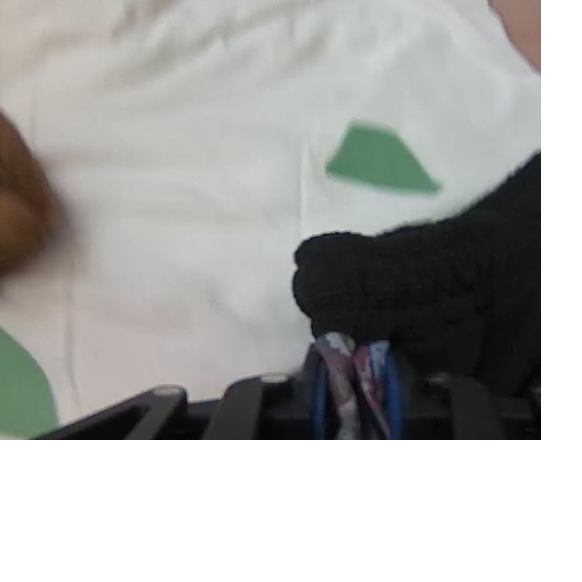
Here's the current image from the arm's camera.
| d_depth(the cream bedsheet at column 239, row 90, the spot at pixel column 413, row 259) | 99 millimetres |
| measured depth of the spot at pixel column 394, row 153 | 243 millimetres |
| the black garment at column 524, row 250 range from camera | 161 millimetres |
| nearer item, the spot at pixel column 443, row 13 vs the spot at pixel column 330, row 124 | The spot at pixel column 330, row 124 |
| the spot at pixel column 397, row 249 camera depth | 158 millimetres |
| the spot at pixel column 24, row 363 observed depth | 182 millimetres |
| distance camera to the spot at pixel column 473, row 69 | 271 millimetres |
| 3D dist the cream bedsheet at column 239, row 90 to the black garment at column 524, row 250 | 164 millimetres |
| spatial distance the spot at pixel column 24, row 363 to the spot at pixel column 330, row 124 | 184 millimetres |
